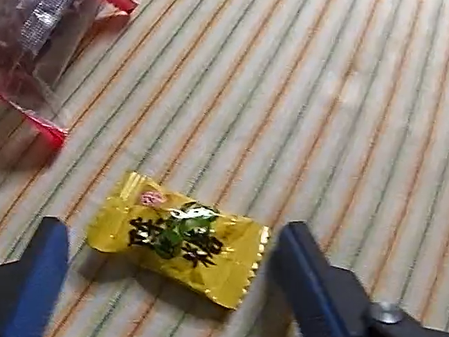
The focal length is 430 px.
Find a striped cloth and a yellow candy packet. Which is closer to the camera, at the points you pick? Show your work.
Striped cloth: at (316, 62), depth ~ 14.9 cm
Yellow candy packet: at (178, 237), depth ~ 11.6 cm
Comparison: 11.6 < 14.9
Answer: yellow candy packet
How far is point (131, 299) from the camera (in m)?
0.114
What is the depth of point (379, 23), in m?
0.156
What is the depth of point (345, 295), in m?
0.081
